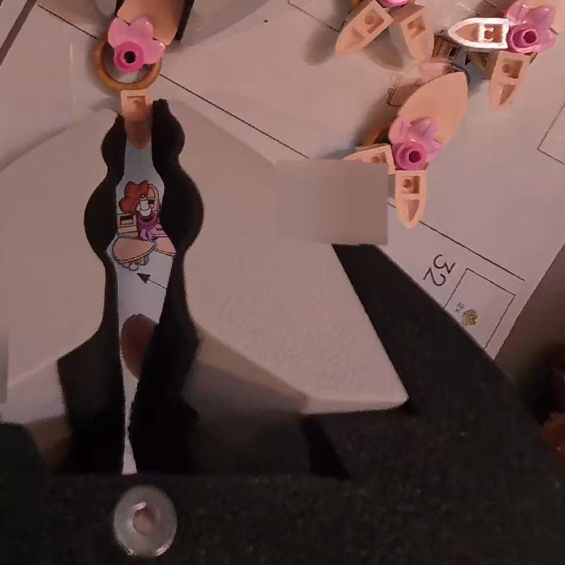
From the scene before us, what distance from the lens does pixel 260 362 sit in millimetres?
73

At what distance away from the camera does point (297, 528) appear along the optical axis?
2.26 inches

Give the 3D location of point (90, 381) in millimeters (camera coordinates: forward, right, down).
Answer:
(71, -26, 13)

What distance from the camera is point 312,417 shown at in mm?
70

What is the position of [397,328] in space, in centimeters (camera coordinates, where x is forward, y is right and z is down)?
(8.2, 1.4, 0.5)

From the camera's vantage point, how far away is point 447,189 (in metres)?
0.171

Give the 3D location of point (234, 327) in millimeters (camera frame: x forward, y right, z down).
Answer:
(76, -7, 5)

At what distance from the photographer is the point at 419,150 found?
5.84 inches

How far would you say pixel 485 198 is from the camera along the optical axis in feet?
0.574

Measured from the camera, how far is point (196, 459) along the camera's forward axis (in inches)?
6.21

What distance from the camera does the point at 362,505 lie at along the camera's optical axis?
6.0 centimetres

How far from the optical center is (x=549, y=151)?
176mm
